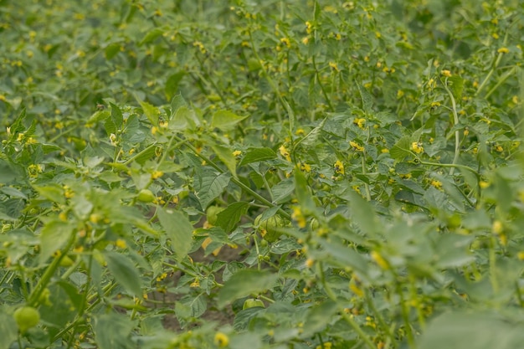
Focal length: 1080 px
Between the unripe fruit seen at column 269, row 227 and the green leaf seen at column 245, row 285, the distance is 1 ft.
